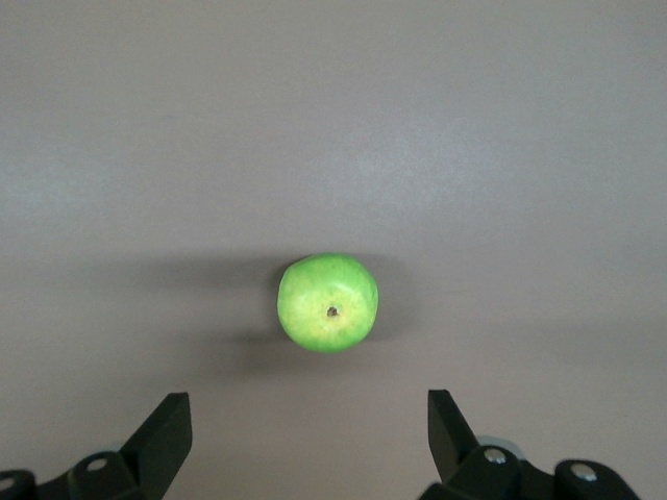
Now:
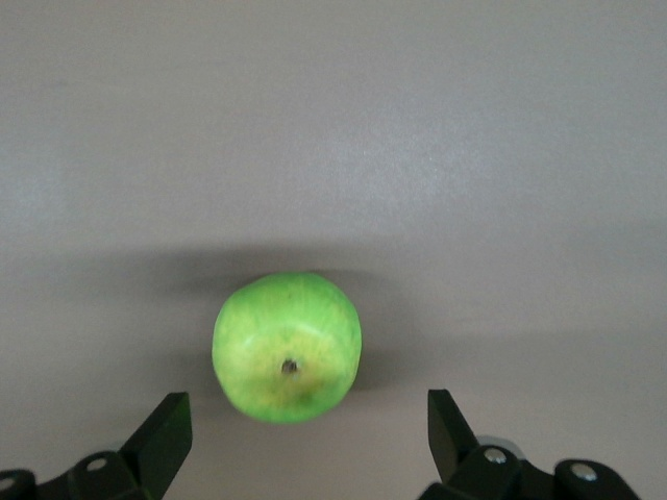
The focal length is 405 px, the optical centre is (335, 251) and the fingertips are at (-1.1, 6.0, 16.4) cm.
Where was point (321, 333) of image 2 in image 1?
[353, 291]
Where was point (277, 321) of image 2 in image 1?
[325, 281]
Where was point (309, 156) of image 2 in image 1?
[342, 172]
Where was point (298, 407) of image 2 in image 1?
[337, 339]
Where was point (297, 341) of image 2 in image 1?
[337, 295]
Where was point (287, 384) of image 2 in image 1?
[330, 323]
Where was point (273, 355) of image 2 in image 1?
[322, 303]
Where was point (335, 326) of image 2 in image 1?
[362, 287]
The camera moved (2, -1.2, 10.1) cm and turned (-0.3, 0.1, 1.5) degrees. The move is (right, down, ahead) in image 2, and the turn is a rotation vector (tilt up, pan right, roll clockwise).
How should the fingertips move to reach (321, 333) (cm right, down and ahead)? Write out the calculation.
Same point in image 1: (353, 291)
Lens distortion: small
Corrected for the turn = (353, 291) rotated by (0.3, -0.1, -1.5) degrees = (353, 288)
Disparity in y = 288 - 333 = -45 px
Pixels from centre = 288 - 251 = 37 px
Depth = (focal length · move down - pixels from centre · move ahead) / disparity = (405 · (-1.2) - 37 · 10.1) / (-45) = (-486 - 373.7) / (-45) = -859.7 / (-45) = 19.1 cm
Right of the camera = (x - centre x) · depth / focal length = (321 - 335) · 19.1 / 405 = -0.7 cm
Down from the camera = (y - centre y) · depth / focal length = (333 - 251) · 19.1 / 405 = 3.9 cm
Offset = (right, down, depth) - fingertips = (-0.7, 3.9, 19.1) - (-1.1, 6.0, 16.4) = (0.4, -2.1, 2.7) cm
Would the fingertips close on that exact spot? no
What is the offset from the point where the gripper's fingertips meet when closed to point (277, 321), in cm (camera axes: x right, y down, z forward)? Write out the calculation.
Same point in image 1: (325, 281)
Lens distortion: small
Corrected for the turn = (325, 281) rotated by (0.3, -0.1, -1.5) degrees = (325, 279)
Disparity in x = 325 - 277 = 48 px
Pixels from centre = 325 - 335 = -10 px
Depth = (focal length · move right - pixels from centre · move ahead) / disparity = (405 · 2 - (-10) · 10.1) / 48 = (810 - (-101)) / 48 = 911 / 48 = 19.0 cm
Right of the camera = (x - centre x) · depth / focal length = (277 - 335) · 19.0 / 405 = -2.7 cm
Down from the camera = (y - centre y) · depth / focal length = (321 - 251) · 19.0 / 405 = 3.3 cm
Offset = (right, down, depth) - fingertips = (-2.7, 3.3, 19.0) - (-1.1, 6.0, 16.4) = (-1.6, -2.7, 2.6) cm
Would the fingertips close on that exact spot? no
